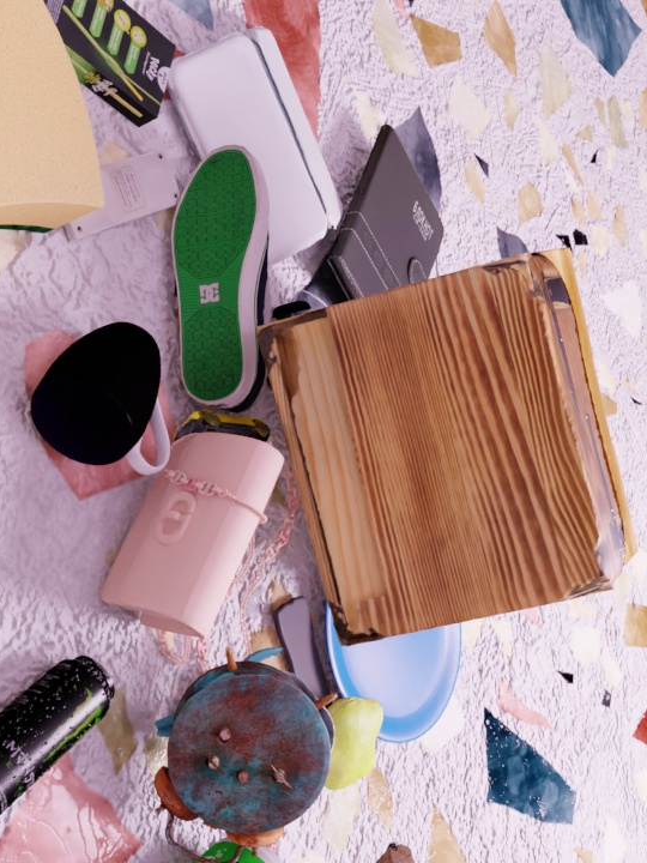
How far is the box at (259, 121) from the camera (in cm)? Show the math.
Endpoints: (213, 43), (306, 249)
Actual span ≈ 21.5 cm
Span in pixels = √((306 − 213)² + (249 − 43)²) = 226 px
Focal length ≈ 1100 px
Distance from the camera = focal length × actual span ÷ span in pixels = 1100 × 21.5 ÷ 226 = 104.6 cm
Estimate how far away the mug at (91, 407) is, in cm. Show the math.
Endpoints: (103, 325), (103, 465)
Actual span ≈ 10.8 cm
Span in pixels = 465 − 325 = 140 px
Distance from the camera = focal length × actual span ÷ span in pixels = 1100 × 10.8 ÷ 140 = 84.9 cm
